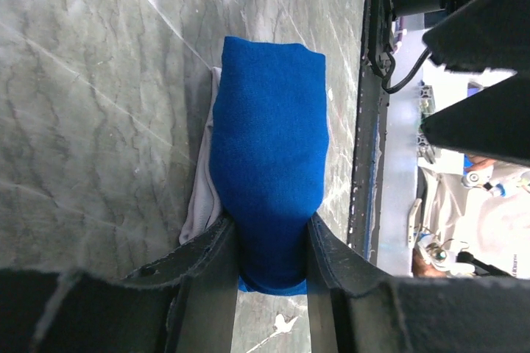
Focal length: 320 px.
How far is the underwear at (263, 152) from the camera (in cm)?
12.8
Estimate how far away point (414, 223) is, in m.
0.695
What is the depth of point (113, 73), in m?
0.099
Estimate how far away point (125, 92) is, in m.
0.103
